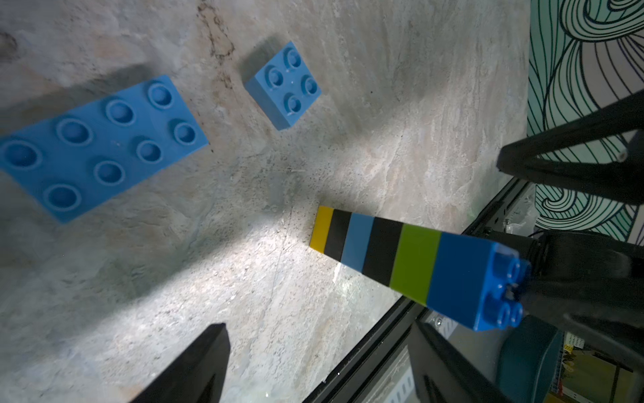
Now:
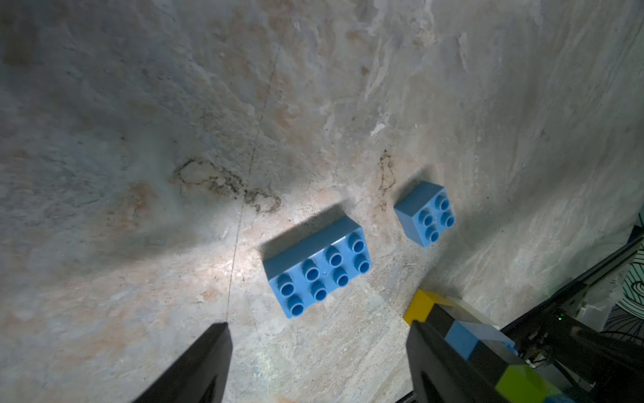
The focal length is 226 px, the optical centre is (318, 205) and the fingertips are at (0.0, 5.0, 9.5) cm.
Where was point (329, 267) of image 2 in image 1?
[111, 126]
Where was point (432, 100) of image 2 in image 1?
out of view
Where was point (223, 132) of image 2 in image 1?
out of view
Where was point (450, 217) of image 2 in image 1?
[310, 80]
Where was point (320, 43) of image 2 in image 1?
out of view
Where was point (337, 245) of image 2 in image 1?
[123, 94]
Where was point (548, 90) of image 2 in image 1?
out of view
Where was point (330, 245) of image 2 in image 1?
[111, 96]
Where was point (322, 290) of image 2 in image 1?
[110, 165]
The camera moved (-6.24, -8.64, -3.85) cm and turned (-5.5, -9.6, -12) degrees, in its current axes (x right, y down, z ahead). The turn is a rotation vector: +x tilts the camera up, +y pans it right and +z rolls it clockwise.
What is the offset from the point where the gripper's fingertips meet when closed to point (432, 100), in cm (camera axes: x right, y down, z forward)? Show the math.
Match in image 1: out of view, so can't triangulate
Depth ~ 15.5 cm
Right of the camera ~ 7.9 cm
Down from the camera ~ -6.7 cm
Offset = (right, down, depth) - fingertips = (7.9, -6.7, 15.5) - (0.0, 5.0, 9.5) = (7.9, -11.7, 6.0) cm
Would the fingertips close on that exact spot? no
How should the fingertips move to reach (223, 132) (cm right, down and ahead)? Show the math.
Match in image 1: out of view, so can't triangulate
Depth ~ 11.2 cm
Right of the camera ~ -4.7 cm
Down from the camera ~ -3.4 cm
Offset = (right, down, depth) - fingertips = (-4.7, -3.4, 11.2) - (0.0, 5.0, 9.5) = (-4.7, -8.4, 1.7) cm
Would the fingertips close on that exact spot? no
